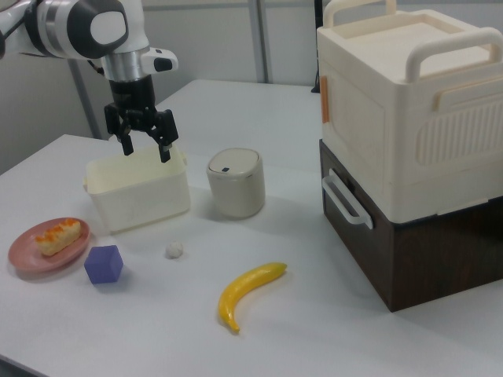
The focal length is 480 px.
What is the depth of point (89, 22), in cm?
70.1
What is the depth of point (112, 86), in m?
0.846
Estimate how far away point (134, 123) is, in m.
0.902
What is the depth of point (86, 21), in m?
0.699
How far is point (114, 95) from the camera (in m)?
0.858
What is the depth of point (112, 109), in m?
0.918
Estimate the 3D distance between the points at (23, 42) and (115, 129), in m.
0.242
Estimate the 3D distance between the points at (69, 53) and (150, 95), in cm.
17.0
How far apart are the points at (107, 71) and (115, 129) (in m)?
0.147
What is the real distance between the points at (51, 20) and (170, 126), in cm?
26.6
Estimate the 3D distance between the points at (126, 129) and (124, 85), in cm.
10.4
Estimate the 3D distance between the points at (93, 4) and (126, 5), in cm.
7.3
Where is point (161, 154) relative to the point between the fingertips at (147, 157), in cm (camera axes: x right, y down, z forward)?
3.5, -0.3, -3.8
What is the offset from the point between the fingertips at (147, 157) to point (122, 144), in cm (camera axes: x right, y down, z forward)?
-4.8, -2.6, -0.2
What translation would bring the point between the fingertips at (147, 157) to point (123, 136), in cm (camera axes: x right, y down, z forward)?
-4.5, -4.2, -0.5
